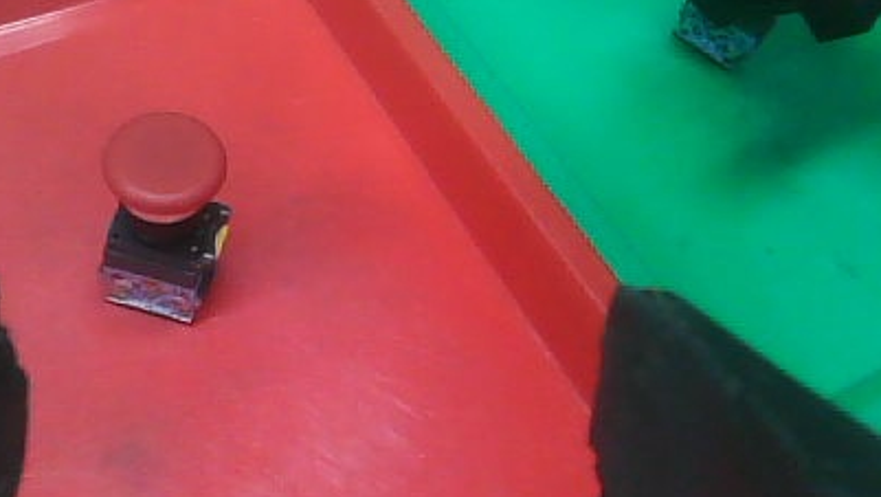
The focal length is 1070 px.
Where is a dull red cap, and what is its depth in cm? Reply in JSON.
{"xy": [163, 159], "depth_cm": 33.0}
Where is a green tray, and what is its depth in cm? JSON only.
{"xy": [822, 192], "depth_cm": 45.1}
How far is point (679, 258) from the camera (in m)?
0.42
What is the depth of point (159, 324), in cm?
37.6
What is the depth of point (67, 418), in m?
0.35
